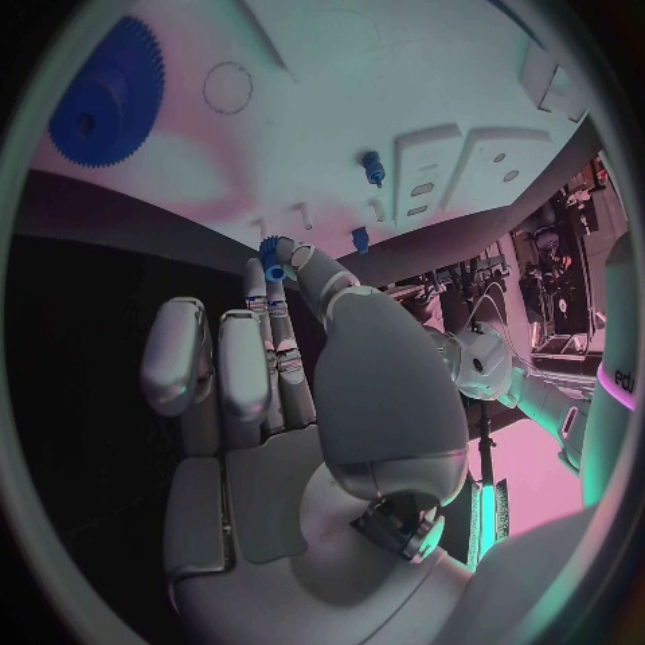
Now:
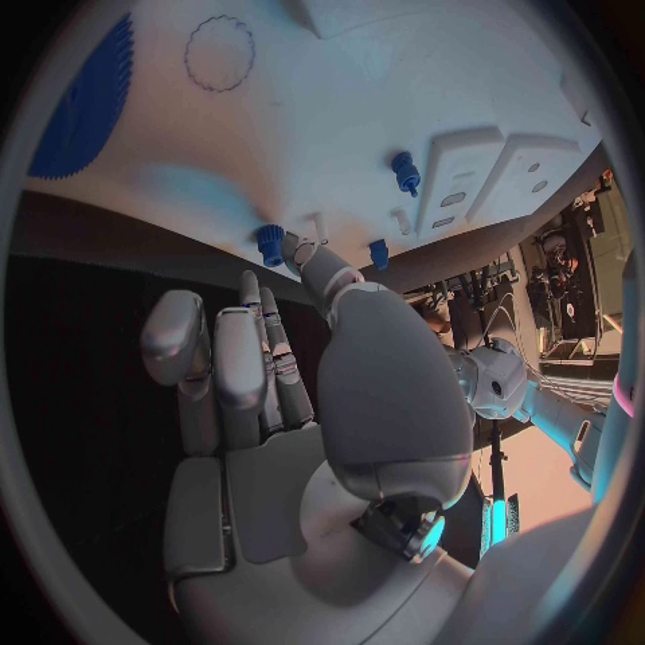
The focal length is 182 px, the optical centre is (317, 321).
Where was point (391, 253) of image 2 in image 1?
[373, 240]
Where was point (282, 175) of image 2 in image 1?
[273, 173]
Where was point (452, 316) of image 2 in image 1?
[443, 309]
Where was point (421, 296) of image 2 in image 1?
[413, 288]
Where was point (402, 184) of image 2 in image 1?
[370, 178]
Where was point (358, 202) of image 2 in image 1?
[337, 193]
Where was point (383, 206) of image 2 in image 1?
[360, 196]
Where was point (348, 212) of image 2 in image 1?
[329, 203]
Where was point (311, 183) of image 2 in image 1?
[296, 179]
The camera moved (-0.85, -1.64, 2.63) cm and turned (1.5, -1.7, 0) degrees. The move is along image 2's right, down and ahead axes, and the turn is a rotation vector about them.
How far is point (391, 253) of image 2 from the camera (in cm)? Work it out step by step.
Match in image 1: (373, 240)
Lens distortion: too large to triangulate
Estimated depth ≈ 23.0 cm
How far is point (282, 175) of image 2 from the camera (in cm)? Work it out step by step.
Match in image 1: (273, 173)
Lens distortion: too large to triangulate
Estimated depth ≈ 8.7 cm
